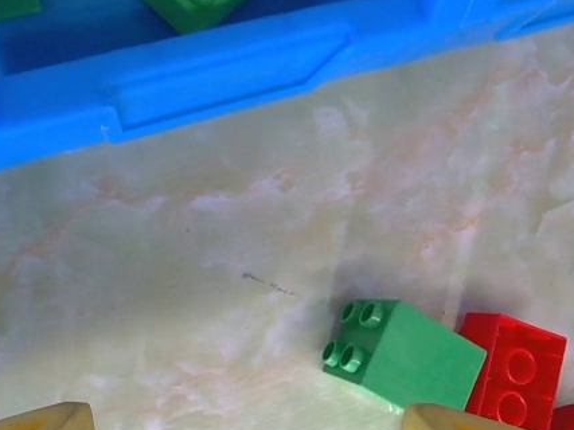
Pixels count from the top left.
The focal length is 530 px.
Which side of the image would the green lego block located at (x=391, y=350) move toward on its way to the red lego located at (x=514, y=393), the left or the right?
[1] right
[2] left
[1]
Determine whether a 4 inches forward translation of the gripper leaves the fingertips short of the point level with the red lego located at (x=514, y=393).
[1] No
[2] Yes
[1]
